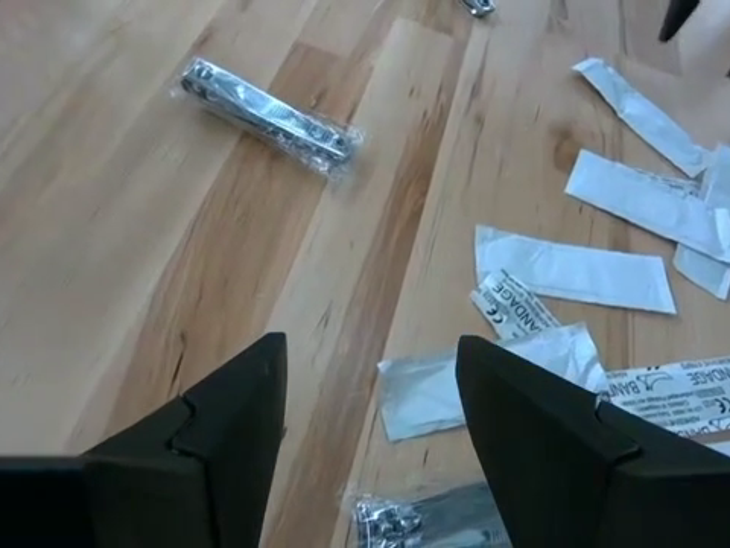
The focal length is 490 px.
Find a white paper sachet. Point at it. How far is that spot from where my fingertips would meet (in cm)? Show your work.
Where the fingertips would meet: at (374, 364), depth ≈ 11.0 cm
White paper sachet: at (648, 121), depth ≈ 27.2 cm
Ahead = object depth - fingertip depth = 27.2 - 11.0 = 16.2 cm
Right of the fingertips ≈ 16.8 cm
Down from the fingertips ≈ -10.6 cm
Distance = sqrt(ahead^2 + right^2 + down^2) = sqrt(16.2^2 + 16.8^2 + (-10.6)^2) = 25.6 cm
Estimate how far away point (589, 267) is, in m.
0.218
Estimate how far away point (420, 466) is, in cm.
16.7
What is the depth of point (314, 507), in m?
0.155
